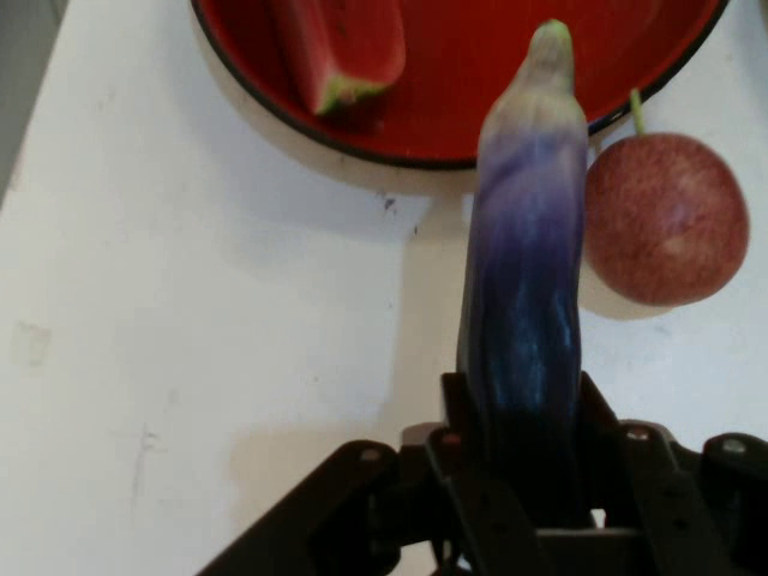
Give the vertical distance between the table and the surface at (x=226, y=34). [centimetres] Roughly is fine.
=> 3 cm.
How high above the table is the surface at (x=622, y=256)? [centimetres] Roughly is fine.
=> 5 cm.
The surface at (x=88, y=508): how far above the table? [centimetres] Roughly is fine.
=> 0 cm.
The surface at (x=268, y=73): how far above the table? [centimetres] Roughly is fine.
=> 3 cm.
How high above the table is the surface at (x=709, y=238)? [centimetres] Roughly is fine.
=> 5 cm.
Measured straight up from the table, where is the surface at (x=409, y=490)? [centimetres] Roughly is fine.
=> 18 cm.
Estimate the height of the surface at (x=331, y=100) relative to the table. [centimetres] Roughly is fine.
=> 7 cm.
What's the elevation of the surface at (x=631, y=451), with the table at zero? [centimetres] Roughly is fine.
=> 18 cm.
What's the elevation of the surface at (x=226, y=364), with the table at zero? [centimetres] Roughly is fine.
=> 0 cm.
